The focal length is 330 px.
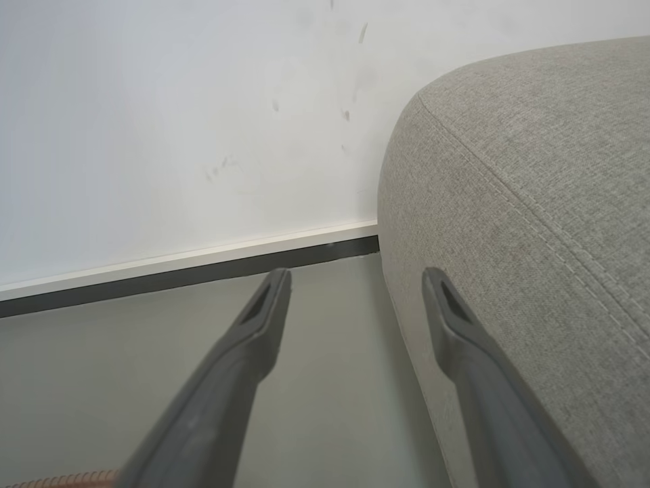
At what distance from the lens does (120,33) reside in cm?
38.6

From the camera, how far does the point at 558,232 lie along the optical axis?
12.5 cm

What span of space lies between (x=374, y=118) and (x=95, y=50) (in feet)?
1.058

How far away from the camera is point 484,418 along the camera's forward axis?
0.193 ft

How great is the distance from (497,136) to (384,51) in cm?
27.6

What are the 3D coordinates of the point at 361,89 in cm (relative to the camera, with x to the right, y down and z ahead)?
(4.8, -19.4, 42.4)

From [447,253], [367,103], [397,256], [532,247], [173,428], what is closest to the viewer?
[173,428]

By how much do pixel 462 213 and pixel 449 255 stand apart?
0.083 feet

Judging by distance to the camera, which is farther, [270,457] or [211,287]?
[211,287]

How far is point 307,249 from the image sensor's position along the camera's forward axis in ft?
1.843

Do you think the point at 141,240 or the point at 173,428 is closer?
the point at 173,428

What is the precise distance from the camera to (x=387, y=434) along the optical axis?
0.359 m

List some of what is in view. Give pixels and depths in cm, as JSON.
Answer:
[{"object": "big grey sofa", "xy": [612, 202], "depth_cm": 11.6}, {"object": "white wall", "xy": [137, 102], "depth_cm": 42.7}]

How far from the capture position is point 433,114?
0.796 feet

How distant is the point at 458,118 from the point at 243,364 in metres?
0.209

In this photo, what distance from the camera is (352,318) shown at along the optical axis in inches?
19.40

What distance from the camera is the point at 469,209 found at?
0.574ft

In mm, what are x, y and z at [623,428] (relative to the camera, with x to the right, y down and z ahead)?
(93, 57, 84)
